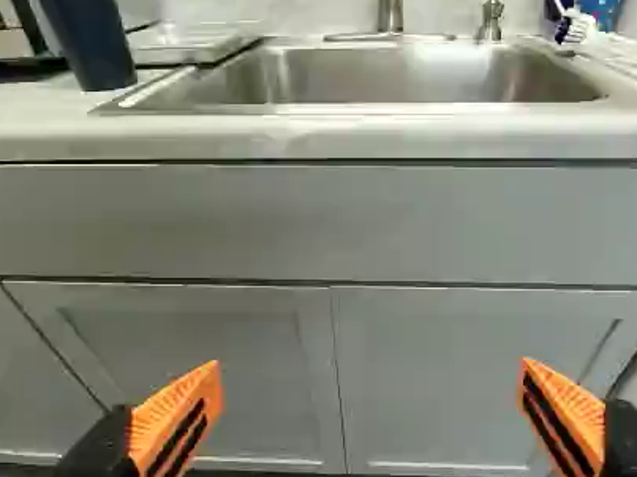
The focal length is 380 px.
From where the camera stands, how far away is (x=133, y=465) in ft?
0.38

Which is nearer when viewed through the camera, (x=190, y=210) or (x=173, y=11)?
(x=190, y=210)

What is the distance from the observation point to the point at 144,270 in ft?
1.68

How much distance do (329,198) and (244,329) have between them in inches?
9.28

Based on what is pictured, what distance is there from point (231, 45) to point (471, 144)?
18.35 inches

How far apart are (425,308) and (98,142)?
409 millimetres

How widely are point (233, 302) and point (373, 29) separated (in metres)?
0.68

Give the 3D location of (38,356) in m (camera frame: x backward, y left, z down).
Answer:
(-0.625, 0.434, 0.187)

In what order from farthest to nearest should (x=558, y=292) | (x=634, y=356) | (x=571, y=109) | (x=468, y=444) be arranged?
(x=468, y=444) > (x=634, y=356) > (x=558, y=292) > (x=571, y=109)

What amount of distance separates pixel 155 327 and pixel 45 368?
0.23 meters

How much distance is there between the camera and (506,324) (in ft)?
1.50

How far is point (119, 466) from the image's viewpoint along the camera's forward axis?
0.365ft

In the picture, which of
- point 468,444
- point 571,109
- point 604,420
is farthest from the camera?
point 468,444

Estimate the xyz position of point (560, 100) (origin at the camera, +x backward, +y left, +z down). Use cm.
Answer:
(-55.2, -36.3, -20.7)

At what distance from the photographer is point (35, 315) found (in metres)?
0.58

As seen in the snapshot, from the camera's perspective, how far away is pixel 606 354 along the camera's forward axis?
0.46m

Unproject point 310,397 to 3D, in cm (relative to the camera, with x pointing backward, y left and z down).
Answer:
(-58.4, 1.3, 25.6)

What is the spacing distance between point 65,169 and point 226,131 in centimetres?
19.2

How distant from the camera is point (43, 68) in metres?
0.68

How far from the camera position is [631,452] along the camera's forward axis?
0.310ft

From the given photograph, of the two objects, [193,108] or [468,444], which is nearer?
[193,108]

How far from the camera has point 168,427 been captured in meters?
0.14

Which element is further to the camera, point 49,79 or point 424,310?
point 49,79
